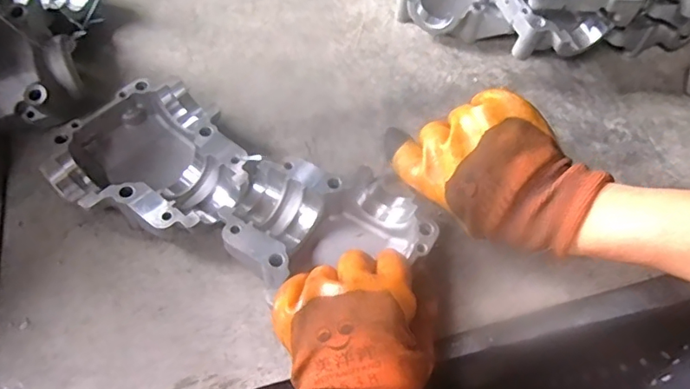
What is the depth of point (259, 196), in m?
0.40
